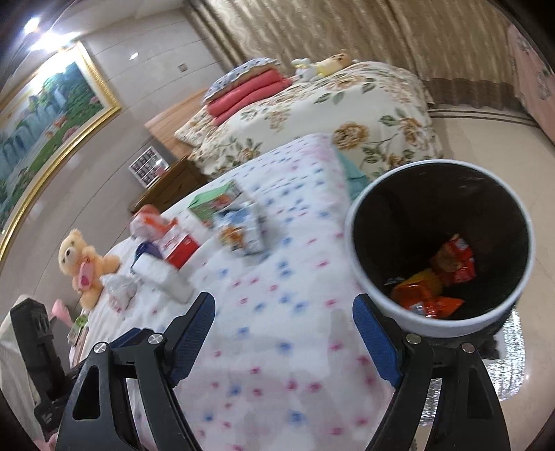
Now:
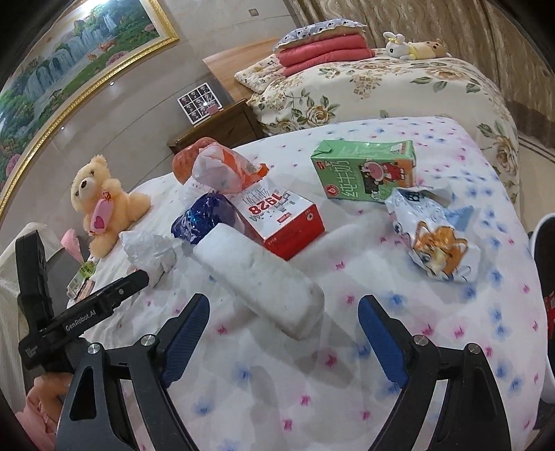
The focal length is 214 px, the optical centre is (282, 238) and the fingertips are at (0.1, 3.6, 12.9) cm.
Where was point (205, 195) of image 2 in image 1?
[141, 244]
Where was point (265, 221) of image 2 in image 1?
[169, 249]
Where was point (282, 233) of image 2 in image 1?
[175, 253]
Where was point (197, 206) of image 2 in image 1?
[137, 251]
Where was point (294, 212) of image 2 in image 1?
[179, 241]
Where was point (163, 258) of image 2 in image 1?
[128, 288]
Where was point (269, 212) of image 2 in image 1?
[170, 245]
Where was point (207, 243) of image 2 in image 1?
[136, 264]
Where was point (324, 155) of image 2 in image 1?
[194, 206]
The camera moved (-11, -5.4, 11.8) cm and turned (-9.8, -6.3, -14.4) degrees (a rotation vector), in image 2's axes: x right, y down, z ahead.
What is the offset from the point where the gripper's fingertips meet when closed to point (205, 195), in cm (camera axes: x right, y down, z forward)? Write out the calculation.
Match in image 1: (141, 244)
Lens distortion: too large to triangulate
Depth by eye: about 18.2 cm
Right of the camera: about -6.9 cm
Down from the camera: about -3.8 cm
Offset = (right, down, depth) - fingertips = (-6.9, -3.8, 18.2) - (0.1, 3.6, 12.9) = (-7.0, -7.4, 5.3) cm
If I closed now, would that point be between the fingertips? no
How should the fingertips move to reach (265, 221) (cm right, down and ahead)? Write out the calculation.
Match in image 1: (169, 249)
Lens distortion: too large to triangulate
Depth by eye: about 16.5 cm
Right of the camera = (x - centre x) * depth / focal length = (265 - 282) * 16.5 / 214 = -1.3 cm
Down from the camera = (y - centre y) * depth / focal length = (221 - 238) * 16.5 / 214 = -1.3 cm
Offset = (right, down, depth) - fingertips = (-1.3, -1.3, 16.5) - (0.1, 3.6, 12.9) = (-1.4, -4.9, 3.6) cm
If I closed now, would that point be between the fingertips? no
